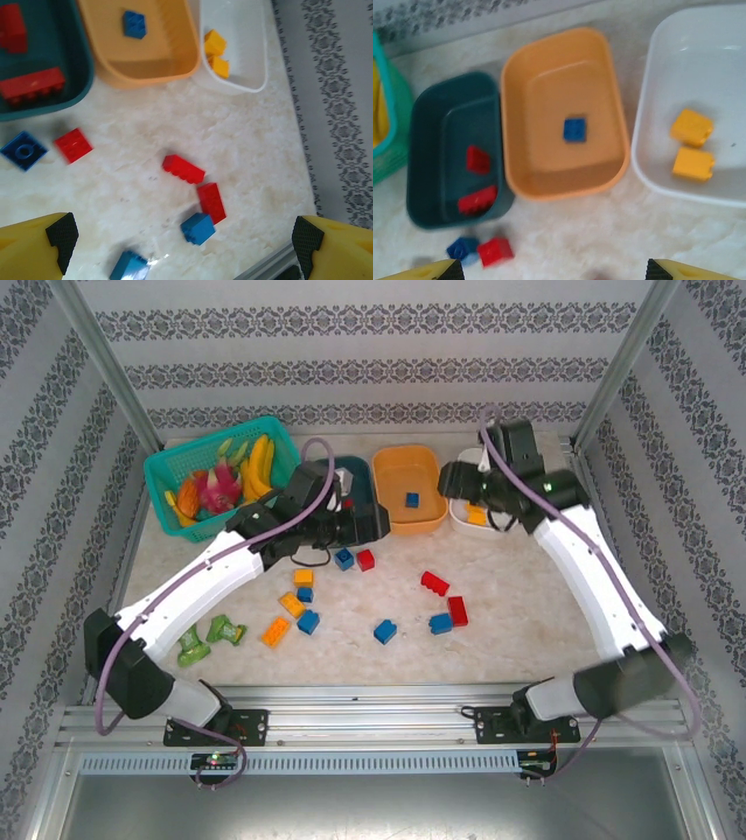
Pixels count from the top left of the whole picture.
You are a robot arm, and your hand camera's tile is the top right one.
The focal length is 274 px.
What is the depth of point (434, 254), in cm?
44.7
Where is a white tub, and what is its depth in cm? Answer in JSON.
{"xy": [706, 62], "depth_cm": 38.1}
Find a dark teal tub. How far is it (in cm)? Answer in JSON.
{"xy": [435, 139], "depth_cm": 48.5}
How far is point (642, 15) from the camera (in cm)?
43.9
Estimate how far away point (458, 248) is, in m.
0.39
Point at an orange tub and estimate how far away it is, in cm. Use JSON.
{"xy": [553, 83], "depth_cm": 44.9}
